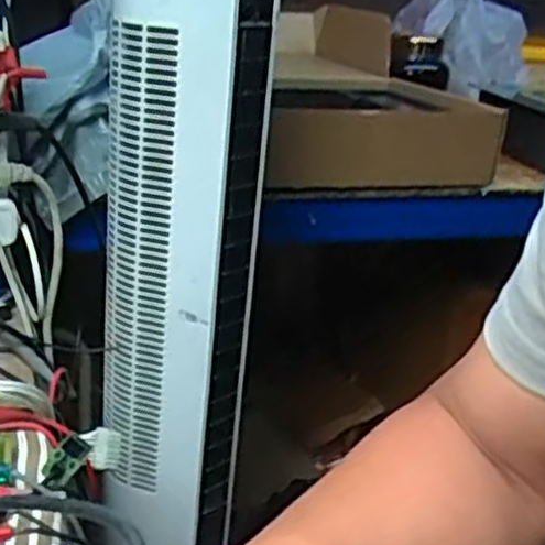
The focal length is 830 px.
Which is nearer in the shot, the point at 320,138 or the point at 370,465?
the point at 370,465

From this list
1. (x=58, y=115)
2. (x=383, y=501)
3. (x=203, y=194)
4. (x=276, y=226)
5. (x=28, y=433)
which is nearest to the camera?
(x=383, y=501)

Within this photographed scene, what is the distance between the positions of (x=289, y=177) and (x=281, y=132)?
0.06 metres

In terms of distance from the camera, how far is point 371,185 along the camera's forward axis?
92.0cm

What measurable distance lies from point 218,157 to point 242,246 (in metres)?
0.08

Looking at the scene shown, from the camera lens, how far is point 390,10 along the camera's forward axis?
1465mm

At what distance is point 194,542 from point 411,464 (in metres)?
0.49

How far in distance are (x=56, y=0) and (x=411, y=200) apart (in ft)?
2.06

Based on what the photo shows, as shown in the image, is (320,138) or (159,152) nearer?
(159,152)

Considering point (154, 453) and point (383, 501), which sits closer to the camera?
point (383, 501)

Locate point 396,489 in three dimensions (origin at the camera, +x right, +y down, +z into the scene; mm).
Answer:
(55, 96, 370)

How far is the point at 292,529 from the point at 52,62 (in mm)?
612

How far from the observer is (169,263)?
2.477ft

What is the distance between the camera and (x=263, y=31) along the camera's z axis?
66.5 cm

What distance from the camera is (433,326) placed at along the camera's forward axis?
141.1 centimetres

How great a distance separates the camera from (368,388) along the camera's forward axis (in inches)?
58.34

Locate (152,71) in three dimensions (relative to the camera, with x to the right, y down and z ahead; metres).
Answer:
(-0.100, -0.167, 0.693)

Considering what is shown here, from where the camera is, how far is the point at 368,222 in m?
0.95

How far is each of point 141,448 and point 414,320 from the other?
0.71 meters

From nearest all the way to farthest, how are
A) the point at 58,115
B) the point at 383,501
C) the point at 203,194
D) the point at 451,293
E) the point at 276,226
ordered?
the point at 383,501
the point at 203,194
the point at 58,115
the point at 276,226
the point at 451,293

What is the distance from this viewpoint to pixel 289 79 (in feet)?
3.40

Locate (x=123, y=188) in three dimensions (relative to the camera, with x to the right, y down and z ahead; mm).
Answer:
(-135, -76, 750)

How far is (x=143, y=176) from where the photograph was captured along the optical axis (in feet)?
2.41
